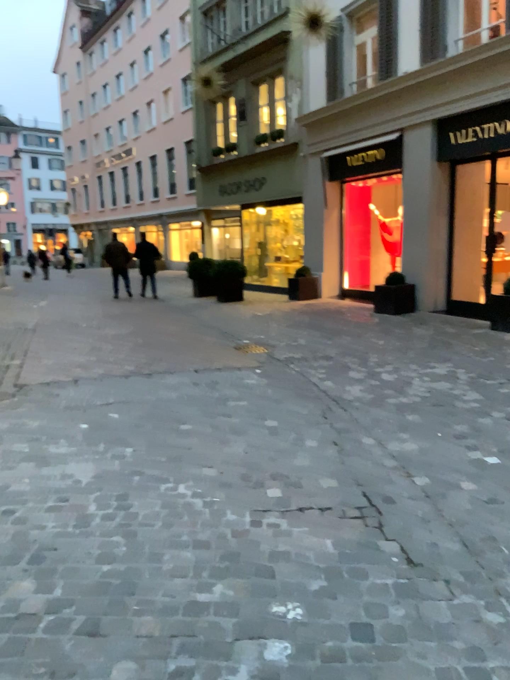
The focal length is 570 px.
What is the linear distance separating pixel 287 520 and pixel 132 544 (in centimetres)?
72

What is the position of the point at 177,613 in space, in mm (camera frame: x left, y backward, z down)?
(270, -2021, 1001)

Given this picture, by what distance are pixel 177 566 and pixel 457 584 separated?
1103 millimetres

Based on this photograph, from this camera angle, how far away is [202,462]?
3396 millimetres

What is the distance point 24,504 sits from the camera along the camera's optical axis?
287cm

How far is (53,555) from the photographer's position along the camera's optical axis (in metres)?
2.40

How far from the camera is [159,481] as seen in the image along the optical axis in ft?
10.3

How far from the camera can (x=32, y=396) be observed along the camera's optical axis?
4922mm

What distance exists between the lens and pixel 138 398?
15.6 feet

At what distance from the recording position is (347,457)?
11.5ft

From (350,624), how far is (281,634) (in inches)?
9.7

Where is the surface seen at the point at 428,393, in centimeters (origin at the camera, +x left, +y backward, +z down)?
(-147, -482, 51)

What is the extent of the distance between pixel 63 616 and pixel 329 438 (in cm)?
218

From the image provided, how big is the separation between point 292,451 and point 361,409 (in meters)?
1.07

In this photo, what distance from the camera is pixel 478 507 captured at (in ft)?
9.19

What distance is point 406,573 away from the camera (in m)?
2.27

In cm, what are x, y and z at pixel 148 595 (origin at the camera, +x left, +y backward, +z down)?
(39, -212, 98)

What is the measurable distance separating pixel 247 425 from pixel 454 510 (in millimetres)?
1677
